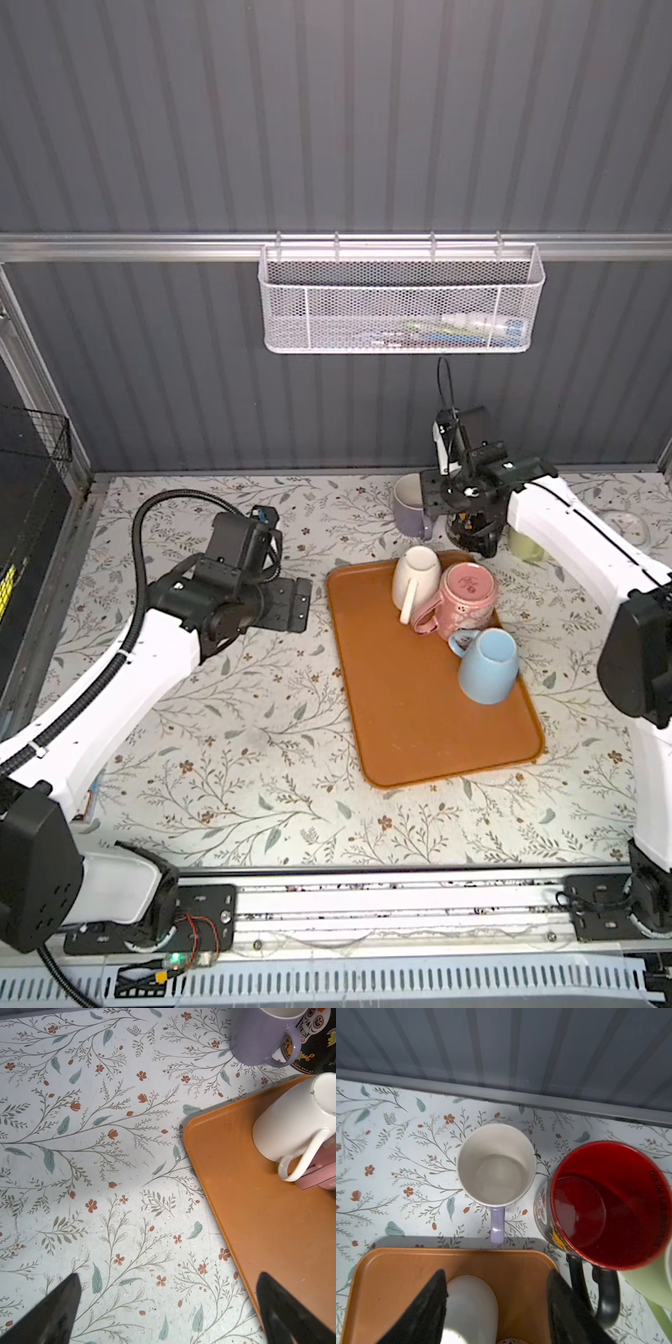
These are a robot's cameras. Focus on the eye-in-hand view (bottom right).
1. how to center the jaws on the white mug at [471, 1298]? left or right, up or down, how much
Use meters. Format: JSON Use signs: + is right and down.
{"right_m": -0.023, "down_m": 0.097}
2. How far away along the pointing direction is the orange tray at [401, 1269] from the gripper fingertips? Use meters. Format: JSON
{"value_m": 0.111}
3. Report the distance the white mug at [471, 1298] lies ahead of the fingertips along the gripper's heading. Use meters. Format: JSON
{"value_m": 0.049}
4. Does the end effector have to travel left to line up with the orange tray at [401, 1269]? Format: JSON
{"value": true}
